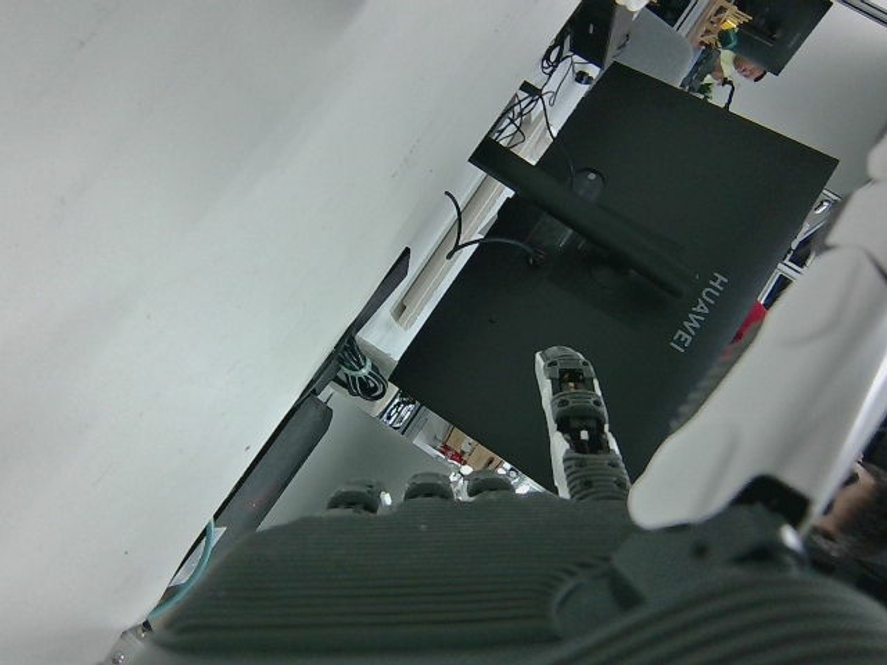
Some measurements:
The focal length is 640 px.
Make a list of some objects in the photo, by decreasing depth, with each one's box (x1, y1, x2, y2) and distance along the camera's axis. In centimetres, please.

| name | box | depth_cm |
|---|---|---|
| black desk divider panel | [392, 64, 837, 488] | 78.7 |
| black cable bundle | [335, 335, 388, 402] | 74.5 |

